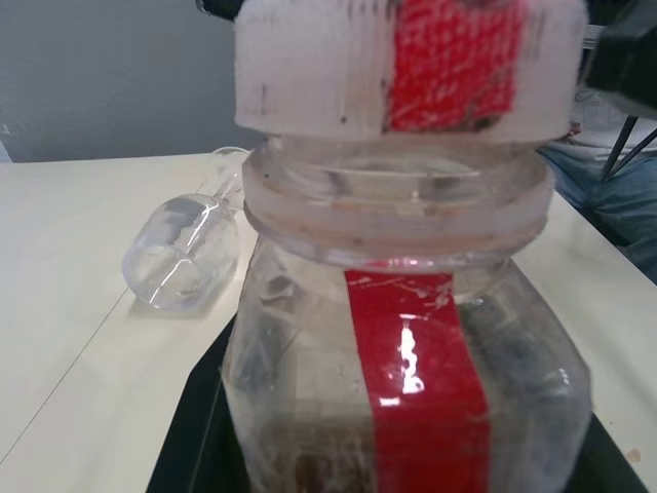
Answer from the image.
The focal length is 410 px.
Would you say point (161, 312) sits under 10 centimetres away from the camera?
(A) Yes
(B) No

(B)

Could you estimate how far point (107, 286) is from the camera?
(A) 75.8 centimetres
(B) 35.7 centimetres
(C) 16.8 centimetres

(B)

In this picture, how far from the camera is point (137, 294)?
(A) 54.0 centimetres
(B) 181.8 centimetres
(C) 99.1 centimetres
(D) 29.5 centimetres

(D)

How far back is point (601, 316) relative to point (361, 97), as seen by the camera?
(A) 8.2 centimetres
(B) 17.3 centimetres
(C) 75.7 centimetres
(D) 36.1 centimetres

(B)

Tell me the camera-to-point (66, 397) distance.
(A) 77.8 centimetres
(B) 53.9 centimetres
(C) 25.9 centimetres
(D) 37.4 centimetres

(C)

